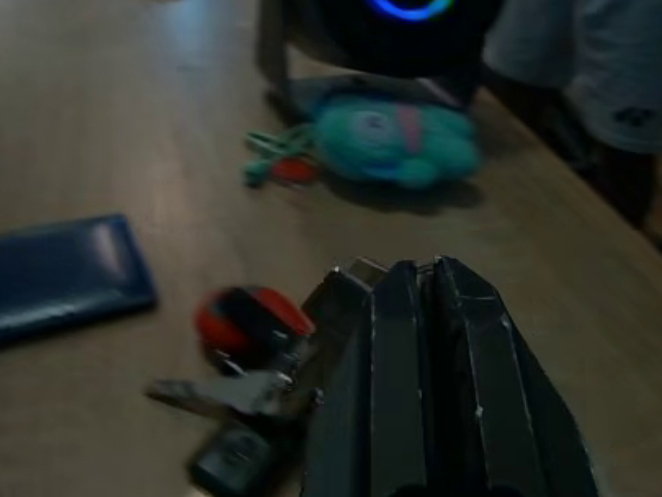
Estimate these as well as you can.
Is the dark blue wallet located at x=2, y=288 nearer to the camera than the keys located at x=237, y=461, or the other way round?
the keys

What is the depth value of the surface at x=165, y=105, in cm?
44.3 cm

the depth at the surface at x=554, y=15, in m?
0.979 m

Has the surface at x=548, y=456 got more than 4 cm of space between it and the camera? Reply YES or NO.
YES

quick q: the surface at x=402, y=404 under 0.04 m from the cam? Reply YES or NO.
NO

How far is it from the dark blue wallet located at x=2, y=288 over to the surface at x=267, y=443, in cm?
13.9 cm

